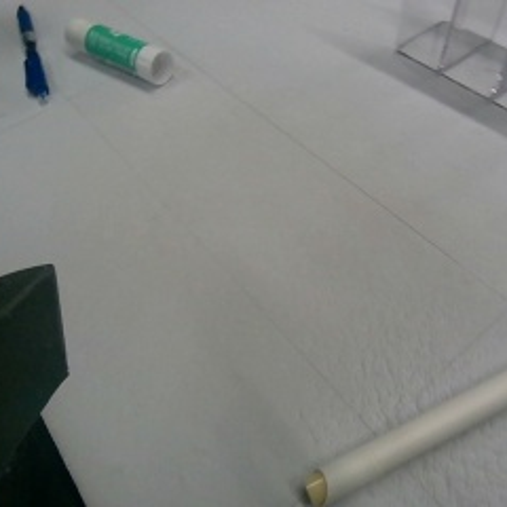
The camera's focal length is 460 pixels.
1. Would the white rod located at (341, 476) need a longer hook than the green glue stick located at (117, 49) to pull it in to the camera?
No.
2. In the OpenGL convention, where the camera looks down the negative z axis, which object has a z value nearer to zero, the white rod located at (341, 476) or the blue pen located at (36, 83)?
The white rod.
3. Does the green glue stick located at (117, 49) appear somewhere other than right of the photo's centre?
Yes.
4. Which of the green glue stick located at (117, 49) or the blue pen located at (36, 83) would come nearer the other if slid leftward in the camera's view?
The green glue stick.
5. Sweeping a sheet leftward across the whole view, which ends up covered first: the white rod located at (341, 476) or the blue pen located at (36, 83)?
The white rod.
